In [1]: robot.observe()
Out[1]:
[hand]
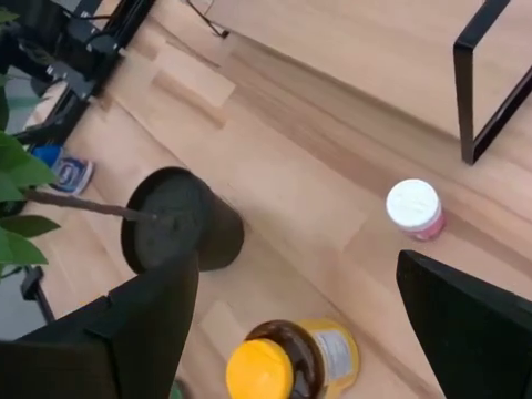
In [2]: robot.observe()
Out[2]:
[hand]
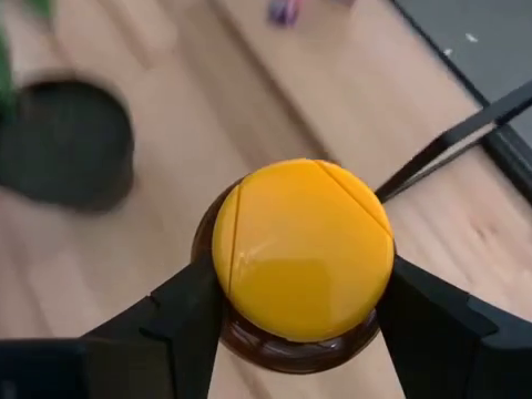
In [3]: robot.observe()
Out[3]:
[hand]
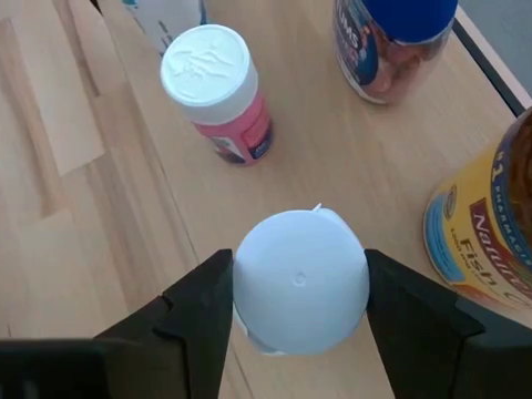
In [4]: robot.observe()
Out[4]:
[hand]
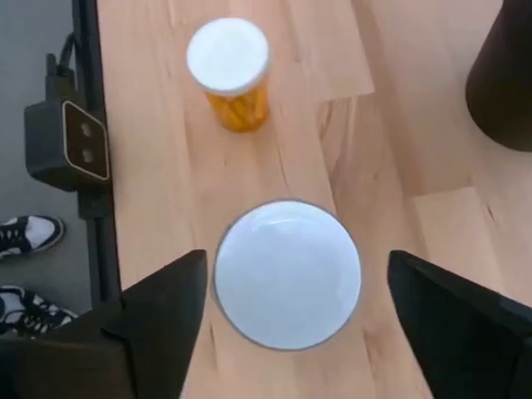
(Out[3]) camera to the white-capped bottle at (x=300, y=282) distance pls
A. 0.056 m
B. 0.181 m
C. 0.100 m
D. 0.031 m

C

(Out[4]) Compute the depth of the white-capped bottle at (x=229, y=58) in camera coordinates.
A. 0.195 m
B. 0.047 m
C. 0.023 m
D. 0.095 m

A

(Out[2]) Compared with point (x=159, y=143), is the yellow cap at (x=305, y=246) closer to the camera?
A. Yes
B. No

A

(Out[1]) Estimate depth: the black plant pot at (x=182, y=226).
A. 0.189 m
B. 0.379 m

B

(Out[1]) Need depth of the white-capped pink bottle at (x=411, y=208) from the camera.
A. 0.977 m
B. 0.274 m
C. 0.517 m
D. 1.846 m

B

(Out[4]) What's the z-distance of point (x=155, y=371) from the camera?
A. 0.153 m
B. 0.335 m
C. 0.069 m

C

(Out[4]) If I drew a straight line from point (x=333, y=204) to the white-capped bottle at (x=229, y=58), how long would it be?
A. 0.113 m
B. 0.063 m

A

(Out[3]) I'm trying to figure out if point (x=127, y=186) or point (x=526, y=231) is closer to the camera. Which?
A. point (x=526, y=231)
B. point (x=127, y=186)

A

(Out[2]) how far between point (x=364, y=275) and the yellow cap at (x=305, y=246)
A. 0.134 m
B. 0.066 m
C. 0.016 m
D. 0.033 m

C

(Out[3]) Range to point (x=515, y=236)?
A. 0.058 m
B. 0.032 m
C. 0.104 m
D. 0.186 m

C

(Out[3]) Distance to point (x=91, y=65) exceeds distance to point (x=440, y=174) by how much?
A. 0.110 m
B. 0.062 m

A

